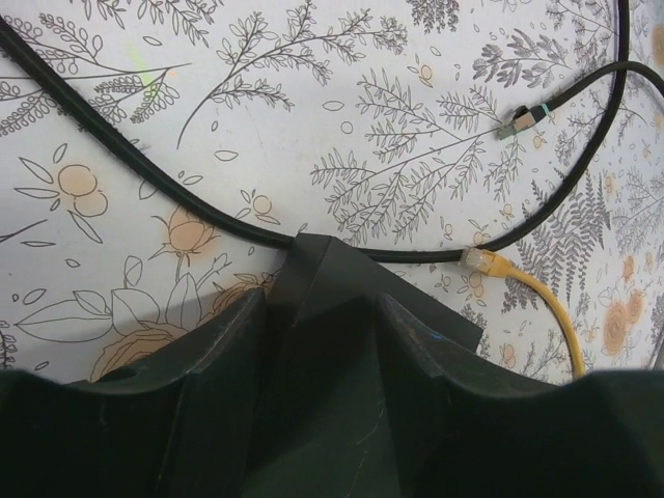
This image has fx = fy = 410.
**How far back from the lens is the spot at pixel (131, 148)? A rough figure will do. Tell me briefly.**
The z-distance from the camera to the spot at pixel (131, 148) is 5 in.

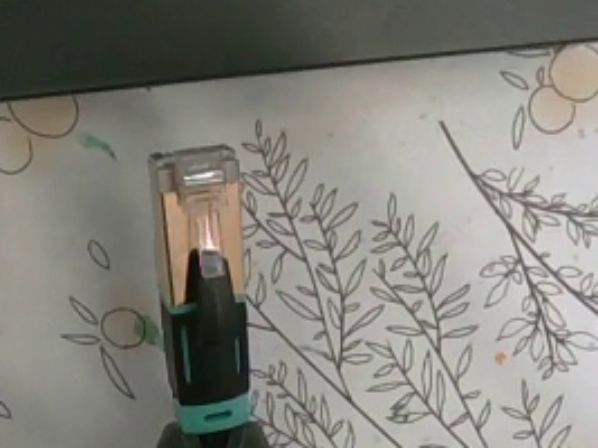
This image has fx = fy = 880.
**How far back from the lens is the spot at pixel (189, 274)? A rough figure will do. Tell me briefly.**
The z-distance from the camera to the spot at pixel (189, 274) is 5 in.

